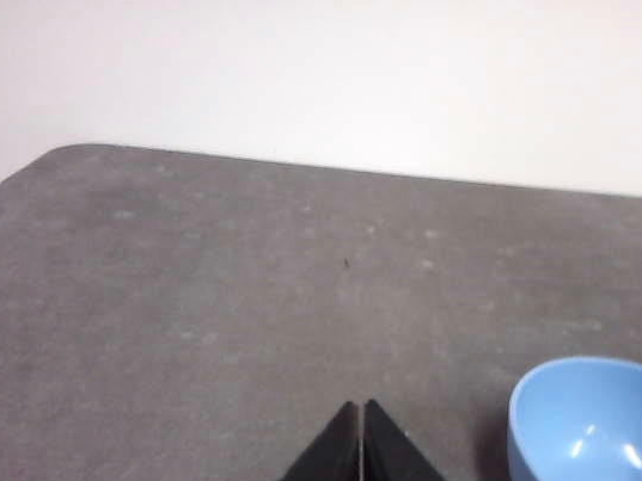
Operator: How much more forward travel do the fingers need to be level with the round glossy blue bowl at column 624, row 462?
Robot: Measured along the approach axis, the fingertips are short of the round glossy blue bowl at column 624, row 462 by 0.138 m.
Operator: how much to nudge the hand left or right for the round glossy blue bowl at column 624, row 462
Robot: To line the gripper up with the round glossy blue bowl at column 624, row 462, it needs to move 0.141 m right.
